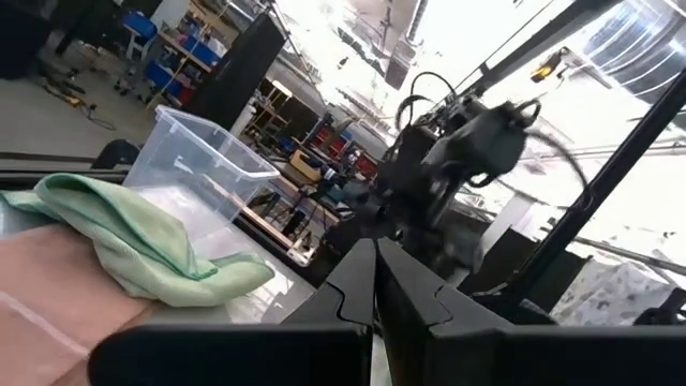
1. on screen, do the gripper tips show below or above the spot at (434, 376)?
Above.
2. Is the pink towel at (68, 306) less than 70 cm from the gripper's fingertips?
Yes.
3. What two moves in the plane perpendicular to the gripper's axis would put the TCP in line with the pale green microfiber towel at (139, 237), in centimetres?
Left: 24.4 cm / down: 12.2 cm.
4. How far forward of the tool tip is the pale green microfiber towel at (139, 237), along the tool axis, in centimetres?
Roughly 25.4 cm.
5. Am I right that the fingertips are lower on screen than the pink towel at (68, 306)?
No.
